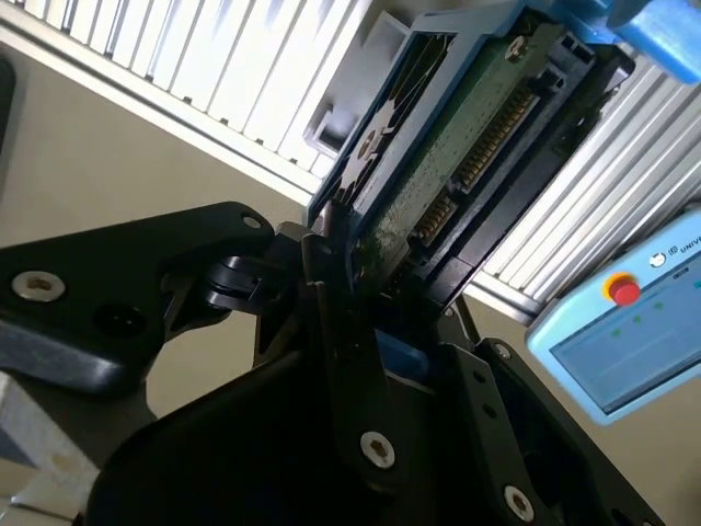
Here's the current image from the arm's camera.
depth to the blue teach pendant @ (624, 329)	52.1 centimetres
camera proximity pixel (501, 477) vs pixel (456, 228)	pixel (501, 477)
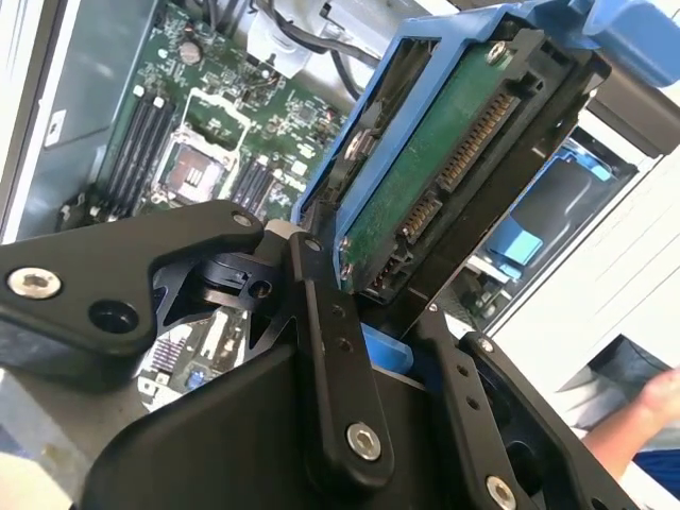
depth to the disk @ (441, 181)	9.8 centimetres
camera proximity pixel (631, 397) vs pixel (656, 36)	pixel (656, 36)
